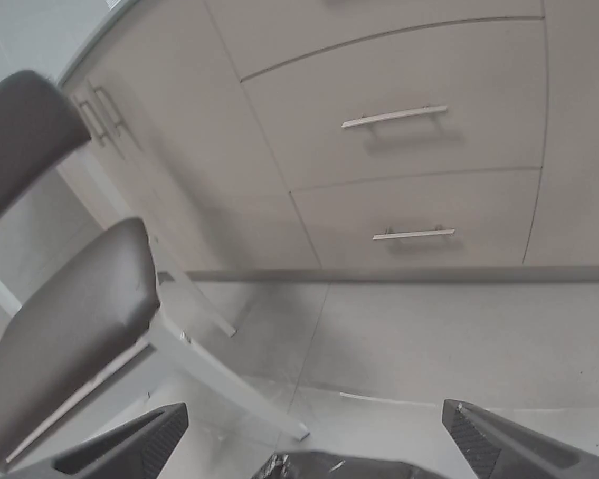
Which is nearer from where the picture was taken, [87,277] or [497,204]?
[87,277]

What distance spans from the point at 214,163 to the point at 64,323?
1.336ft

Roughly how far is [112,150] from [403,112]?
0.672 meters

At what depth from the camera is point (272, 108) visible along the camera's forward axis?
0.436 metres

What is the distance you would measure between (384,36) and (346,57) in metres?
0.060

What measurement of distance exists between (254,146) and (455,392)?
23.64 inches

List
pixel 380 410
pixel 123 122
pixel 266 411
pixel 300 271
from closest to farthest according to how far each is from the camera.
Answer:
pixel 266 411 → pixel 380 410 → pixel 123 122 → pixel 300 271

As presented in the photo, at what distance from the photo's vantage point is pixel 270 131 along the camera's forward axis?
0.467 meters

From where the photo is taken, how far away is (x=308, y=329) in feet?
2.220

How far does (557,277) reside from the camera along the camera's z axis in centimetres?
48.6

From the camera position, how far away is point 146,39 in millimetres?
400

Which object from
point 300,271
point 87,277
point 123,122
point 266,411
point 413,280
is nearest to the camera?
point 87,277

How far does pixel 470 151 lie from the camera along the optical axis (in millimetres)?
369

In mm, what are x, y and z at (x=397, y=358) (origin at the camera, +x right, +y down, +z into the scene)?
(210, 251, 528)

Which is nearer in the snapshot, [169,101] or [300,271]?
[169,101]

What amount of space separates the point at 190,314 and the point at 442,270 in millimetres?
802

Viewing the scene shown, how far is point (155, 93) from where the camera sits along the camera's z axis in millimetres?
475

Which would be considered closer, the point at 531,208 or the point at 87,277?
the point at 87,277

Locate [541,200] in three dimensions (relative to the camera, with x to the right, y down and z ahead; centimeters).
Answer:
(40.2, -7.7, 36.2)

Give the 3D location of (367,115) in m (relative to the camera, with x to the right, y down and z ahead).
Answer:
(0.102, -0.190, 0.395)

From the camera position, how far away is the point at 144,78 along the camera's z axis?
0.457m

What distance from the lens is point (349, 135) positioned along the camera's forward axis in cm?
42.6

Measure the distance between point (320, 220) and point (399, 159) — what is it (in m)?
0.207
